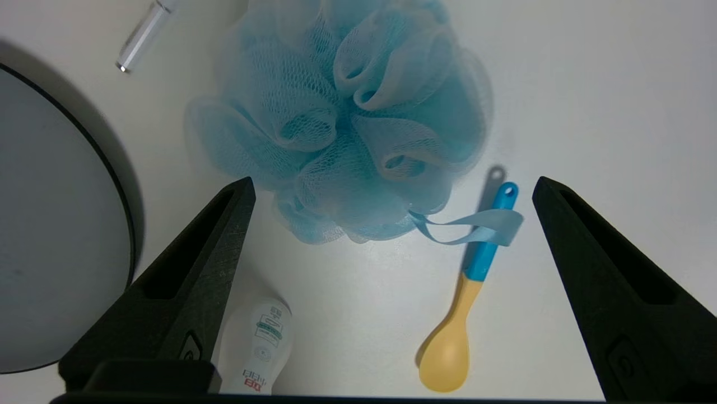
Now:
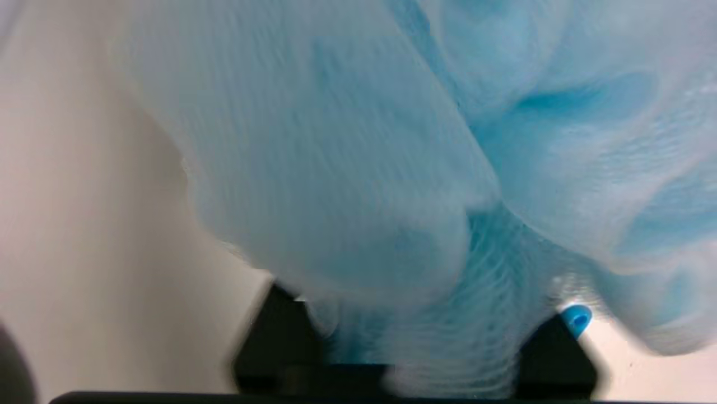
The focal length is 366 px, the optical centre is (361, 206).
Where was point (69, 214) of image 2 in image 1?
[168, 112]
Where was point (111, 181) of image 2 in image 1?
[196, 91]
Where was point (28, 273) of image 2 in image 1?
[137, 152]
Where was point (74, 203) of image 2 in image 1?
[172, 105]
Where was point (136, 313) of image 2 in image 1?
[199, 188]
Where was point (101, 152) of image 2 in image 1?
[193, 72]
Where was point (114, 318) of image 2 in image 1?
[184, 191]
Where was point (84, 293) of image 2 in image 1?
[168, 170]
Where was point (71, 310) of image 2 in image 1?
[159, 182]
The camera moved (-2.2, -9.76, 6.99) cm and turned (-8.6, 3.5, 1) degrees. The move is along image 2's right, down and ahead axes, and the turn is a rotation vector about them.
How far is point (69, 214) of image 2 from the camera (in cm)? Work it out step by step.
Match in image 1: (168, 112)
Lens distortion: small
Corrected for the turn = (168, 112) rotated by (8.6, -3.5, -1) degrees = (125, 50)
Shift in y = 50 - 214 = -164 px
Pixels from centre = 50 - 206 = -156 px
Depth = (focal length * move down - pixels from centre * move ahead) / shift = (366 * (-9.76) - (-156) * 6.99) / (-164) = (-3572.16 - (-1090.44)) / (-164) = -2481.72 / (-164) = 15.1 cm
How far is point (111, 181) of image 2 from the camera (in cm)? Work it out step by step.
Match in image 1: (196, 91)
Lens distortion: small
Corrected for the turn = (196, 91) rotated by (8.6, -3.5, -1) degrees = (154, 26)
Shift in y = 26 - 181 = -155 px
Pixels from centre = 26 - 206 = -180 px
Depth = (focal length * move down - pixels from centre * move ahead) / shift = (366 * (-9.76) - (-180) * 6.99) / (-155) = (-3572.16 - (-1258.2)) / (-155) = -2313.96 / (-155) = 14.9 cm
